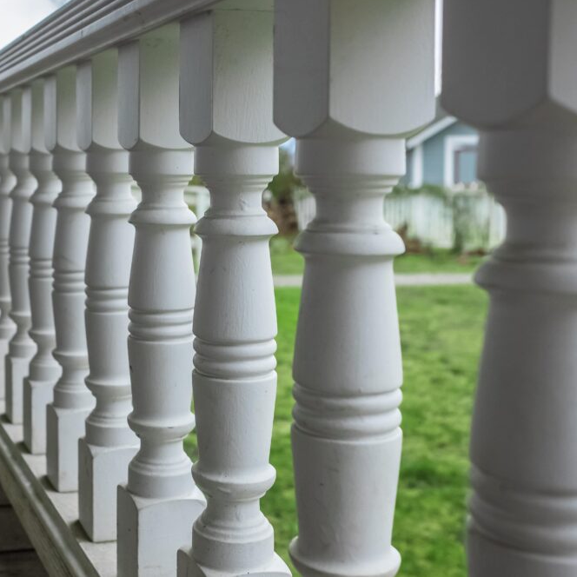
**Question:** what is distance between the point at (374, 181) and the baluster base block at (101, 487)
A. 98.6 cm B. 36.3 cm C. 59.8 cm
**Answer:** C

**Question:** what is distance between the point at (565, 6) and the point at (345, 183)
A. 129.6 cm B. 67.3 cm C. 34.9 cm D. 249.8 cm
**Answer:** C

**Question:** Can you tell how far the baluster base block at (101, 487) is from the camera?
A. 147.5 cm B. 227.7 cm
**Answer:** B

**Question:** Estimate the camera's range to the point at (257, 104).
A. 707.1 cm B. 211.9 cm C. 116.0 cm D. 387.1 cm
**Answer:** B

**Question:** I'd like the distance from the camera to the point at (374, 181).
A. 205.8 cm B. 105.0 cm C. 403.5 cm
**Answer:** A

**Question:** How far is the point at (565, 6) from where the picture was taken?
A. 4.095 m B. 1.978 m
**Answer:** B

